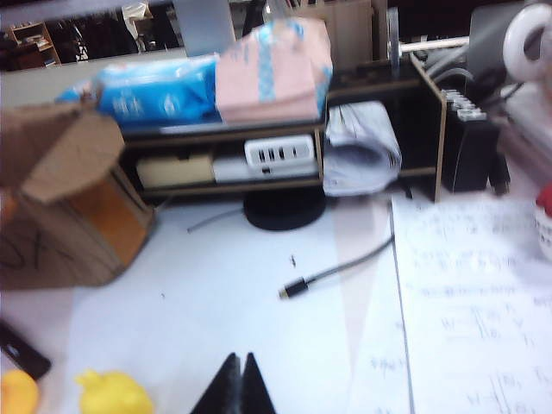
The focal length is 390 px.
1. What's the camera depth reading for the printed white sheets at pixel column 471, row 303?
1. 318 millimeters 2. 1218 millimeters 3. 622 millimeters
1.
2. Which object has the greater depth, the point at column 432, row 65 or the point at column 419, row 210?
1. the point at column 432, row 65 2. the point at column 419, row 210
1.
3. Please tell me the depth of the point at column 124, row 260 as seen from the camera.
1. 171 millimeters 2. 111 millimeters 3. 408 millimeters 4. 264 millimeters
3.
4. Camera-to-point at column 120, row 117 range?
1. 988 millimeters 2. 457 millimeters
2.
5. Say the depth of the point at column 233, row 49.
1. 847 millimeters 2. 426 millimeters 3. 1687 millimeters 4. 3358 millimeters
2.
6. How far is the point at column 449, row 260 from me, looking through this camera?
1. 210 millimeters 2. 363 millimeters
2.
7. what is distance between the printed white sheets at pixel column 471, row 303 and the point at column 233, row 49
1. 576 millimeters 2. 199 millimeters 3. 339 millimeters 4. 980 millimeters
3.
